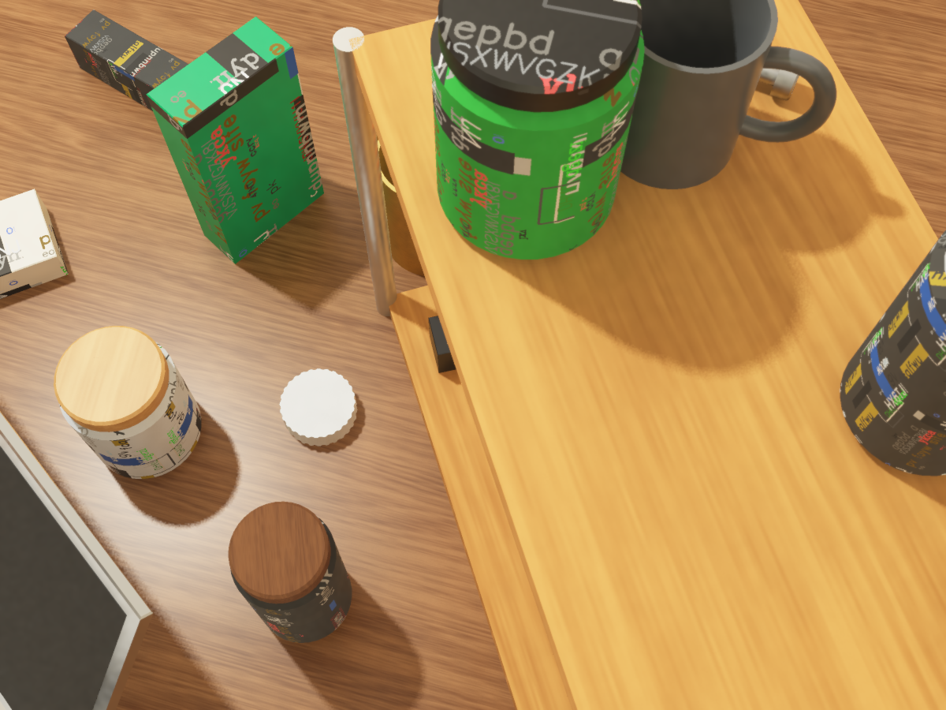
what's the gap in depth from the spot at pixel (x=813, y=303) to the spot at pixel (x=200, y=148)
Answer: 22.8 cm
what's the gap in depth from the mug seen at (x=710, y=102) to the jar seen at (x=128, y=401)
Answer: 22.7 cm
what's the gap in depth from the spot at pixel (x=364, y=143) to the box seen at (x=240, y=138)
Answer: 11.5 cm
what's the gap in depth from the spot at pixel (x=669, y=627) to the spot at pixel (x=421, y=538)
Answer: 32.6 cm
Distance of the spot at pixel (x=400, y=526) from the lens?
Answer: 77.7 cm
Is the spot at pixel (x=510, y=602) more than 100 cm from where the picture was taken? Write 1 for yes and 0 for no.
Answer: 0
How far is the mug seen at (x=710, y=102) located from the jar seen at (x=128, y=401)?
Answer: 42.5 cm
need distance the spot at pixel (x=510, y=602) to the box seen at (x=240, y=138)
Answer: 37.4 cm
